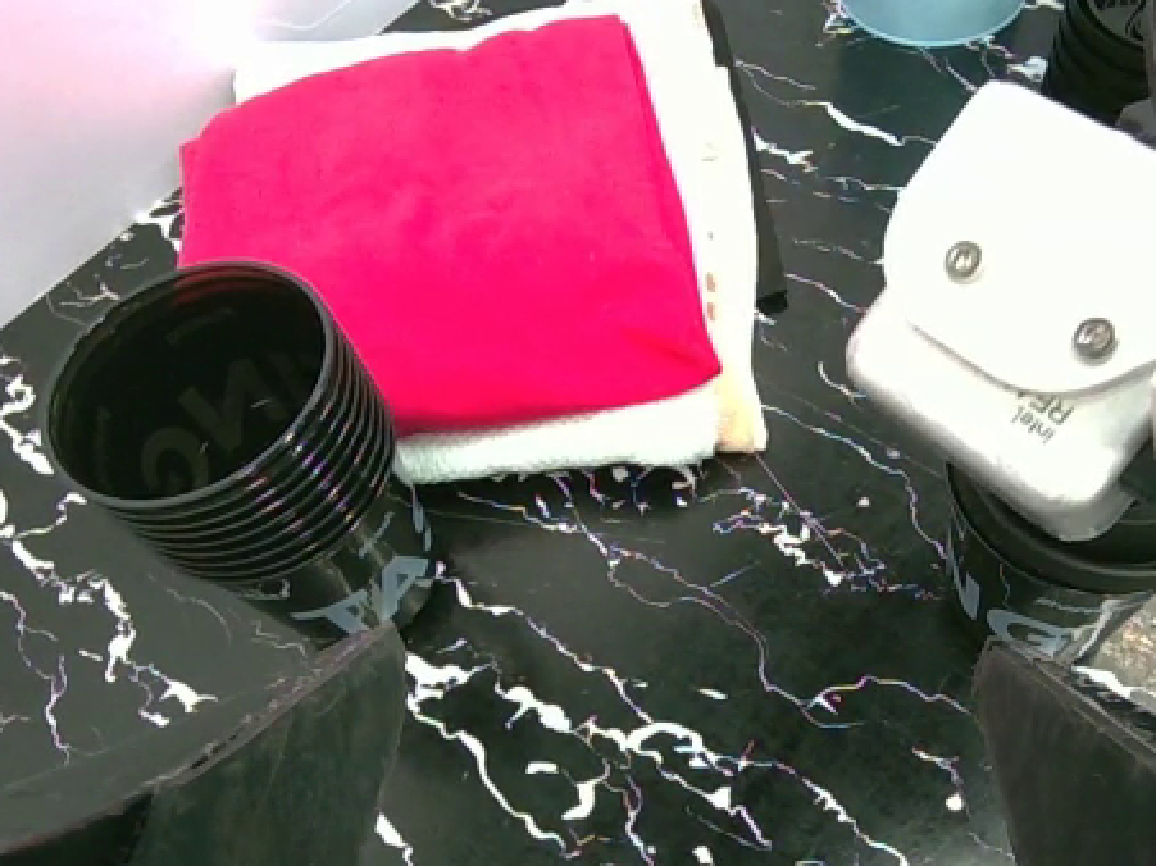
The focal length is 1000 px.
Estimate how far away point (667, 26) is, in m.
0.50
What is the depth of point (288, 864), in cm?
10.9
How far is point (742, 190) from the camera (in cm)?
47.9
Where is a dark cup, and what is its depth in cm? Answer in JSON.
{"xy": [216, 413], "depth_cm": 34.7}
